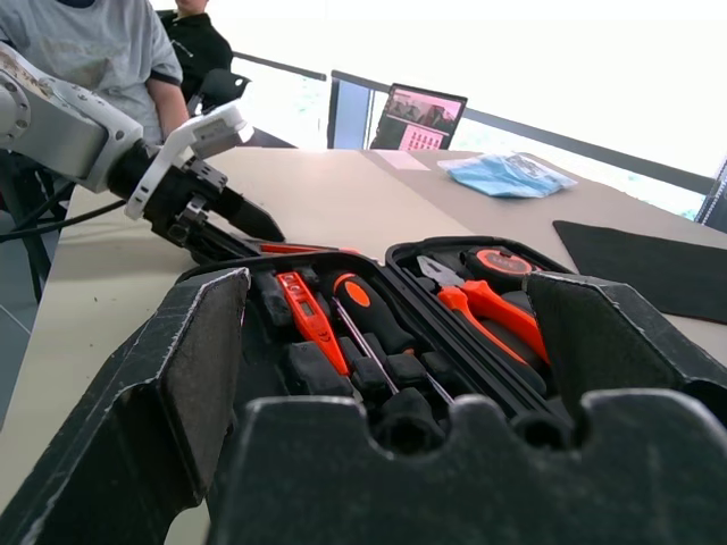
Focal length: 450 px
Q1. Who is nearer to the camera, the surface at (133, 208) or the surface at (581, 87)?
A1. the surface at (133, 208)

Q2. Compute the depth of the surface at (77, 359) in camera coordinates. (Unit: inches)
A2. 9.9 inches

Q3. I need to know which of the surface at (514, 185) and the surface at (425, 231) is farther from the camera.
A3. the surface at (514, 185)

